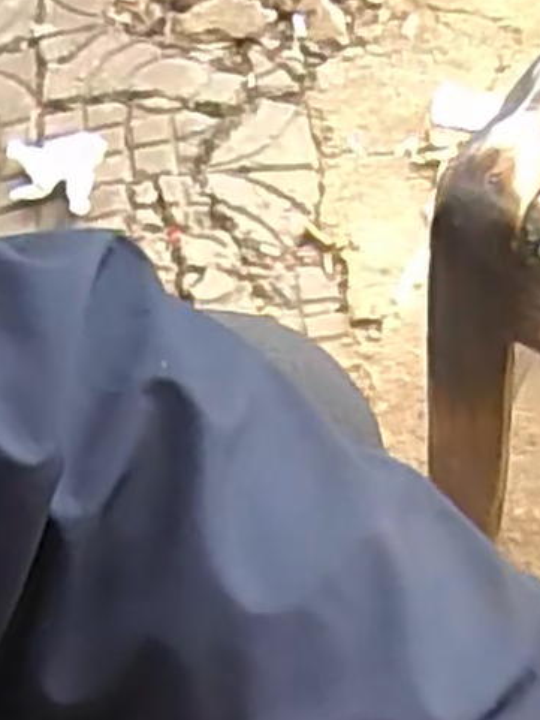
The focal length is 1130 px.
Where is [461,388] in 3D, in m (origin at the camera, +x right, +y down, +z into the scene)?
(0.116, 0.017, 0.682)

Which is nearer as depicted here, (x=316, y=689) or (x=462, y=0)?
(x=316, y=689)

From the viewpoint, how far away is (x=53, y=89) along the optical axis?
1.18 meters

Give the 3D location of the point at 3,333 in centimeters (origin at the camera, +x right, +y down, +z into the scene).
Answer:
(-5.4, -0.6, 24.3)

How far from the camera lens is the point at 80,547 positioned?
9.82 inches

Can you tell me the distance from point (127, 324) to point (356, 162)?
2.779 ft

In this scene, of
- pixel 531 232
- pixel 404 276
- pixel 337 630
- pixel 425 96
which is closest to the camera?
pixel 337 630

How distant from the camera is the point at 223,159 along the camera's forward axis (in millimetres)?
1085

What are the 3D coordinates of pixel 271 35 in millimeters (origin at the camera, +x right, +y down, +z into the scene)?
(1, -344, 1187)

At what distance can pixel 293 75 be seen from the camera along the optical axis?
1159 millimetres

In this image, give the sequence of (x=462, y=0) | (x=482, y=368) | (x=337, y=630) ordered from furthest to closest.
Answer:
(x=462, y=0)
(x=482, y=368)
(x=337, y=630)

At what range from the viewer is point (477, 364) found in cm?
66.8

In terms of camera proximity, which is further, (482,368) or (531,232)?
(482,368)

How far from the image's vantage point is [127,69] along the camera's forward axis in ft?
3.84

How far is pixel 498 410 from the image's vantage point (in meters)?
0.68

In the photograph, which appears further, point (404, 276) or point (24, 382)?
point (404, 276)

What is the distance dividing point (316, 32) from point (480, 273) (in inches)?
25.22

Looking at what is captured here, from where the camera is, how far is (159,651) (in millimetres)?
254

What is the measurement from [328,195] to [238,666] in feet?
2.75

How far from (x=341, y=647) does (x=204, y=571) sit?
37mm

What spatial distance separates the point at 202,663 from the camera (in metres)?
0.25

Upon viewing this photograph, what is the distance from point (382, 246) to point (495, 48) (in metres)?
0.34

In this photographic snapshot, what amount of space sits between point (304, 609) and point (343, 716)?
25 millimetres
